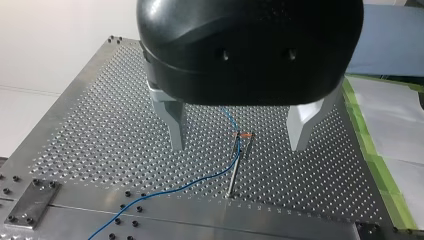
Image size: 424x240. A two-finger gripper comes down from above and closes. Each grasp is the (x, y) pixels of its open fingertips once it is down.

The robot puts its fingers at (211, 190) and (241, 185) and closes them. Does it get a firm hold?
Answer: No

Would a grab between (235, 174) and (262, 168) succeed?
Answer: No

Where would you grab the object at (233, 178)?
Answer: [[227, 173], [241, 177]]

